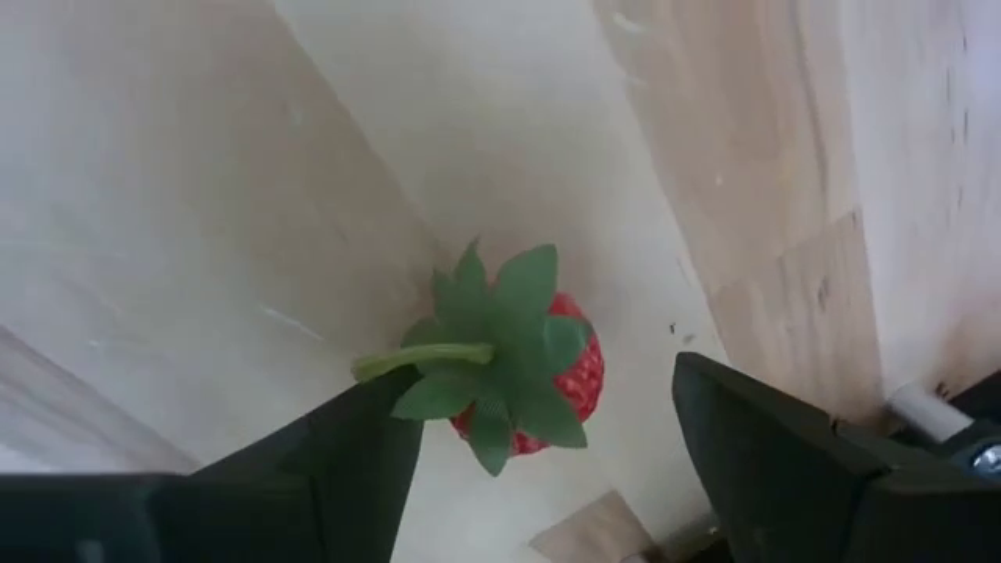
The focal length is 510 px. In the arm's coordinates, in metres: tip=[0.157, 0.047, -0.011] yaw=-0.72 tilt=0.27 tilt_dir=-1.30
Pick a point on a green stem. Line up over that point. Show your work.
Green stem: at (369, 366)
Spot straight below the gripper: (552, 372)
Gap right in the picture ≈ -0.037 m
Gap up in the picture ≈ 0.012 m
Picture right, in the arm's axes = (cos(yaw), sin(yaw)) = (cos(-0.72), sin(-0.72)) = (0.752, -0.659)
Picture up, in the arm's axes = (-sin(yaw), cos(yaw)) = (0.659, 0.752)
Move = gap right × picture right + gap up × picture up = -0.037 × (0.752, -0.659) + 0.012 × (0.659, 0.752) = (-0.020, 0.033) m
Target = tip + move = (0.157, 0.047) + (-0.020, 0.033) = (0.137, 0.080) m
Length of the move = √((-0.020)² + 0.033²) = 0.039 m
Already lined up (within 0.02 m)? 0.039 ≥ 0.02, so no
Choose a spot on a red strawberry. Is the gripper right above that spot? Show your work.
Red strawberry: at (579, 382)
Spot straight below the gripper: (552, 372)
Gap right in the picture ≈ 0.000 m
Gap up in the picture ≈ 0.008 m
Picture right, in the arm's axes = (cos(yaw), sin(yaw)) = (cos(-0.72), sin(-0.72)) = (0.752, -0.659)
Picture up, in the arm's axes = (-sin(yaw), cos(yaw)) = (0.659, 0.752)
Move = gap right × picture right + gap up × picture up = 0.000 × (0.752, -0.659) + 0.008 × (0.659, 0.752) = (0.005, 0.006) m
Target = tip + move = (0.157, 0.047) + (0.005, 0.006) = (0.162, 0.053) m
Length of the move = √(0.005² + 0.006²) = 0.008 m
Lined up (within 0.02 m)? 0.008 < 0.02, so yes
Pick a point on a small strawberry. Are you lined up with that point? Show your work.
Small strawberry: at (505, 351)
Spot straight below the gripper: (552, 372)
Gap right in the picture ≈ -0.014 m
Gap up in the picture ≈ 0.017 m
Picture right, in the arm's axes = (cos(yaw), sin(yaw)) = (cos(-0.72), sin(-0.72)) = (0.752, -0.659)
Picture up, in the arm's axes = (-sin(yaw), cos(yaw)) = (0.659, 0.752)
Move = gap right × picture right + gap up × picture up = -0.014 × (0.752, -0.659) + 0.017 × (0.659, 0.752) = (0.001, 0.022) m
Target = tip + move = (0.157, 0.047) + (0.001, 0.022) = (0.158, 0.069) m
Length of the move = √(0.001² + 0.022²) = 0.022 m
Lined up (within 0.02 m)? 0.022 ≥ 0.02, so no
